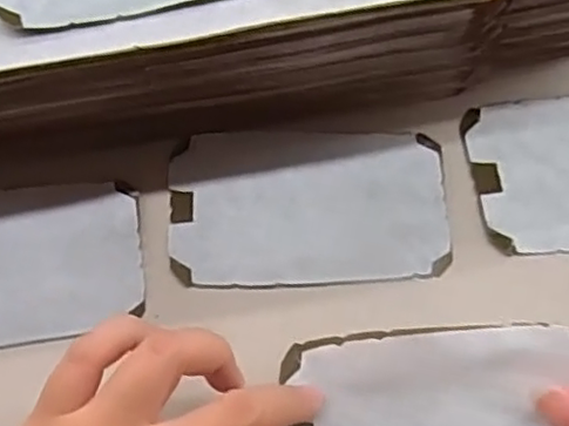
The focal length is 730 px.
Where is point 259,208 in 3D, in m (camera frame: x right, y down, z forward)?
(-0.011, -0.002, 0.321)

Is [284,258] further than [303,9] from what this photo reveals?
Yes

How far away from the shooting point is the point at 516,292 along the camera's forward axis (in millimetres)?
319

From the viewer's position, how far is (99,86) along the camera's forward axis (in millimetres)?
291

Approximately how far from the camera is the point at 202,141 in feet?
1.100

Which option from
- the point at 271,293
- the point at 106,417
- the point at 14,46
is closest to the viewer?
the point at 106,417

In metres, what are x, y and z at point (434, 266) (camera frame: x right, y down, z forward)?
(0.063, 0.023, 0.319)

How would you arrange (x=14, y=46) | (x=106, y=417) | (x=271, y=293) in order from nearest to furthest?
(x=106, y=417)
(x=14, y=46)
(x=271, y=293)

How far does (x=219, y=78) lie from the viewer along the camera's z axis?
0.306 meters

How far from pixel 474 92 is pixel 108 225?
0.588 ft

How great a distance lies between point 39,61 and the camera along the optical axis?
265 millimetres

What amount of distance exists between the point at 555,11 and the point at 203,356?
21.5cm

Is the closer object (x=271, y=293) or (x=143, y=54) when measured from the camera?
(x=143, y=54)

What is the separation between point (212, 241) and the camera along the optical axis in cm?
31.7

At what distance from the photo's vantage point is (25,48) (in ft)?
0.880

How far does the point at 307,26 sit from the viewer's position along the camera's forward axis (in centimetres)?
28.2

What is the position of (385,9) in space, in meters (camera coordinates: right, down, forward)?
(0.038, -0.078, 0.285)

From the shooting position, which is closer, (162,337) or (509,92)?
(162,337)

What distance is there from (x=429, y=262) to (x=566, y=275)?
5.7cm

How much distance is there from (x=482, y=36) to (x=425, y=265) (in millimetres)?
102

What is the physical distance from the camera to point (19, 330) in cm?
30.2

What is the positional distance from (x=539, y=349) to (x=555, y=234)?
0.273 feet

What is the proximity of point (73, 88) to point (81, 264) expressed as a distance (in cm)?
7.6
